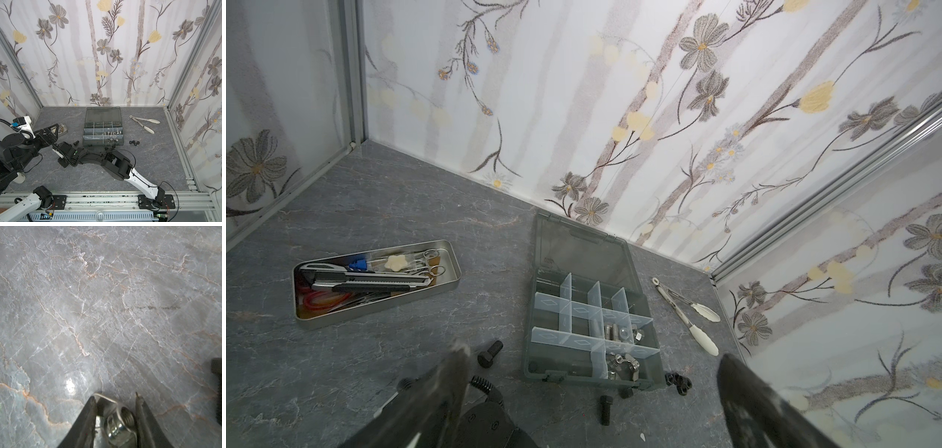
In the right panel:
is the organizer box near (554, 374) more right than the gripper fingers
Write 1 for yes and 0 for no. 0
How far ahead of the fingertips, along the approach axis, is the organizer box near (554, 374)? 202 millimetres.
